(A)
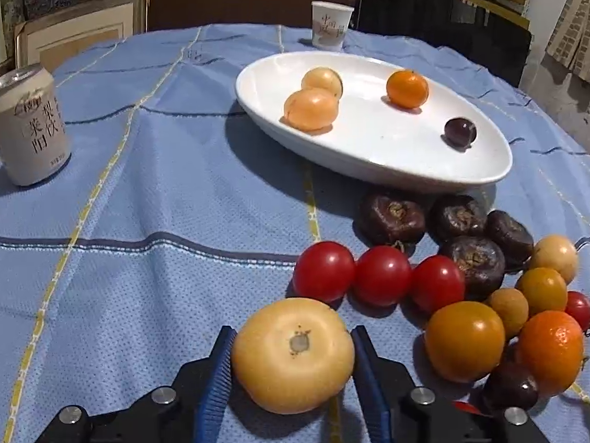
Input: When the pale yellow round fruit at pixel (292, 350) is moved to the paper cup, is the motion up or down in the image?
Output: up
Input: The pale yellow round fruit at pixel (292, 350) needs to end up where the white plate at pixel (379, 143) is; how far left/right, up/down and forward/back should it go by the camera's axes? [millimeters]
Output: right 73 millimetres, up 125 millimetres and forward 150 millimetres
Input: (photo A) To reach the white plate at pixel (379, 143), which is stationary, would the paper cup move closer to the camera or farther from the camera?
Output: closer
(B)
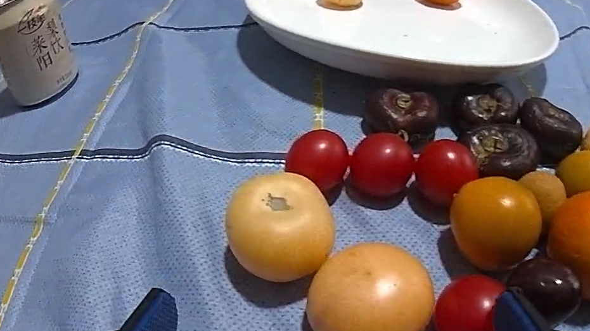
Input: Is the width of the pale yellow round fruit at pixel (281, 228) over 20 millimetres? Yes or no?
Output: yes
